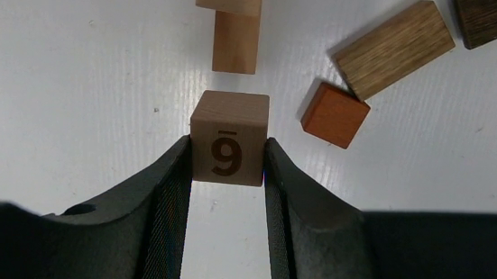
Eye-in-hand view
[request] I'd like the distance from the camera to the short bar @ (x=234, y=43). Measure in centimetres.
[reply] 19.3 centimetres
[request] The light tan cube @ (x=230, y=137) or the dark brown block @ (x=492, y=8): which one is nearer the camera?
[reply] the light tan cube
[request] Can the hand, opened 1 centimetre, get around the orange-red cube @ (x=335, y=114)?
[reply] no
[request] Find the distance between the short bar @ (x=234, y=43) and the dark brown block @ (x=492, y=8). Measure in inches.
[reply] 5.3 inches
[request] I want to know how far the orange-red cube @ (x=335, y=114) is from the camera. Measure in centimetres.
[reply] 20.5 centimetres
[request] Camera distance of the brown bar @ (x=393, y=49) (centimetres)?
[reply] 19.2 centimetres
